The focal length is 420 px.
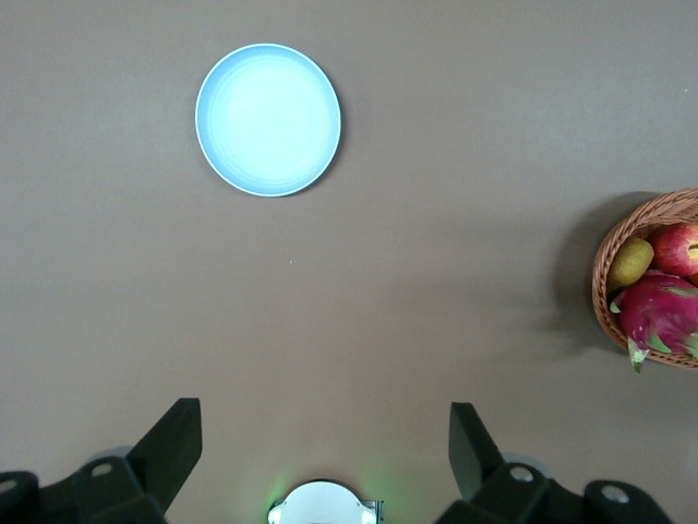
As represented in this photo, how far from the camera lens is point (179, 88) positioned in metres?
0.58

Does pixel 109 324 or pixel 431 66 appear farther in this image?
pixel 109 324

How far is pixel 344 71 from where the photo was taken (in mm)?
576

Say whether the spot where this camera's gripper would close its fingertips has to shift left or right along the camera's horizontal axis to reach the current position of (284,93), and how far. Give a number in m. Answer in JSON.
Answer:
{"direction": "left", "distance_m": 0.083}

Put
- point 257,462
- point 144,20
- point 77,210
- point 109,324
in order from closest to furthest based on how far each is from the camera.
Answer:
1. point 144,20
2. point 77,210
3. point 109,324
4. point 257,462

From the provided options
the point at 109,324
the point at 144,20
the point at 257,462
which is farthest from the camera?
the point at 257,462

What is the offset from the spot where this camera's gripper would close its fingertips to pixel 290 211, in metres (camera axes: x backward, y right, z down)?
(-0.457, -0.080, -0.144)

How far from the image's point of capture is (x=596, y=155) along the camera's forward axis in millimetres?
599

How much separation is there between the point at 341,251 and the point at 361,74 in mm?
249

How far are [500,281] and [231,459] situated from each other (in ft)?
1.76

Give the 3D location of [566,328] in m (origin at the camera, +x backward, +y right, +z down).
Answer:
(-0.660, 0.336, 0.096)

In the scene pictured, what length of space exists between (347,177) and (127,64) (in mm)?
339

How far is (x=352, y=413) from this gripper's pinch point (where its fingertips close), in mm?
563

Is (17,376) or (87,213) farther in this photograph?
(17,376)

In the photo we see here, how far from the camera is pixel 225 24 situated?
0.56 metres

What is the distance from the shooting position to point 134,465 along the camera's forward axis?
0.369 feet

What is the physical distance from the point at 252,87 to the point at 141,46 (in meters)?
0.16

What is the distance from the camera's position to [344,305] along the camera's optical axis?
654 mm

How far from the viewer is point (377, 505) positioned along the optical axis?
0.73 meters

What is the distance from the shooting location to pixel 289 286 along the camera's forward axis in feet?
2.12

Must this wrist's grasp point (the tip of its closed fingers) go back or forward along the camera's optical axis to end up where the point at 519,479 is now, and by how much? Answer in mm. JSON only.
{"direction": "back", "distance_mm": 62}

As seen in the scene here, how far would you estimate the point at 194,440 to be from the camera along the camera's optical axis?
0.15 meters

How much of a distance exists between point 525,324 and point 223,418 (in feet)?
1.69

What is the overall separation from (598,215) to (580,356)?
0.738 ft

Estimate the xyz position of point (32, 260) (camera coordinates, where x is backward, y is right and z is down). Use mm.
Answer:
(-642, -491, -10)

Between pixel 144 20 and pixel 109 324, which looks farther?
pixel 109 324

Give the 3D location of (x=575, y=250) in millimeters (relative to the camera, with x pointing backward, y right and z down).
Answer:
(-631, 335, -24)
